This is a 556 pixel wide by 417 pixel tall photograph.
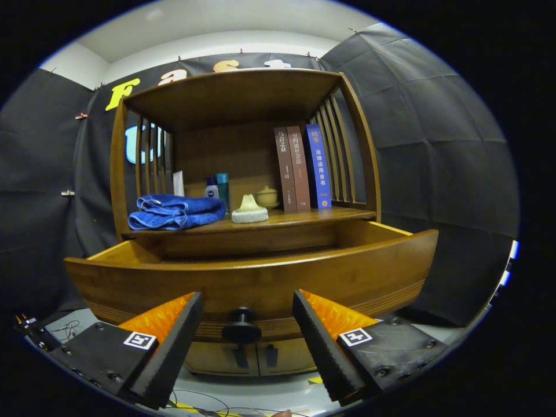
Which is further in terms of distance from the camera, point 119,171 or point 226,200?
point 226,200

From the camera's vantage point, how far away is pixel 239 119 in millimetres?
587

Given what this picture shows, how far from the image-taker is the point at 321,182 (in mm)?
500

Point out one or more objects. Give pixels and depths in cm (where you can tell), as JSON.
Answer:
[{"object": "lidded pot", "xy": [267, 196], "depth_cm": 57.1}, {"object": "countertop", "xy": [313, 215]}, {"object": "drawer", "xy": [252, 278], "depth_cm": 16.9}, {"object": "folded blue towel", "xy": [176, 211], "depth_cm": 33.7}]

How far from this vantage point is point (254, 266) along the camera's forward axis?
0.556 ft

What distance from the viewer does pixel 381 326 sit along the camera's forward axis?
2.67 inches

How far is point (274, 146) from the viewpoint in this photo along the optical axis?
25.95 inches

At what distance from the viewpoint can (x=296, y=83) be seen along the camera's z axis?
0.377 m

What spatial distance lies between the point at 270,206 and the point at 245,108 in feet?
1.196

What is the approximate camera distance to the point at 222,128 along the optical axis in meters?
0.632

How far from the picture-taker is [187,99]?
37.9 centimetres

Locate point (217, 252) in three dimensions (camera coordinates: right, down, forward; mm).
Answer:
(-145, 122, 432)

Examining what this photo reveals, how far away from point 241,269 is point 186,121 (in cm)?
59.6

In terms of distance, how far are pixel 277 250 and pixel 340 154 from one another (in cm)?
33.4

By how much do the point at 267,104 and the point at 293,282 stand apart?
554 millimetres

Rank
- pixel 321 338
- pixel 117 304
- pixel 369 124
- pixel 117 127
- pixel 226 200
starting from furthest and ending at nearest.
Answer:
pixel 369 124
pixel 226 200
pixel 117 127
pixel 117 304
pixel 321 338

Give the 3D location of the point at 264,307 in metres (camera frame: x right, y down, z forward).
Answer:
(-0.010, 0.118, 0.171)

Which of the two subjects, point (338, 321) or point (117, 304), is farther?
point (117, 304)
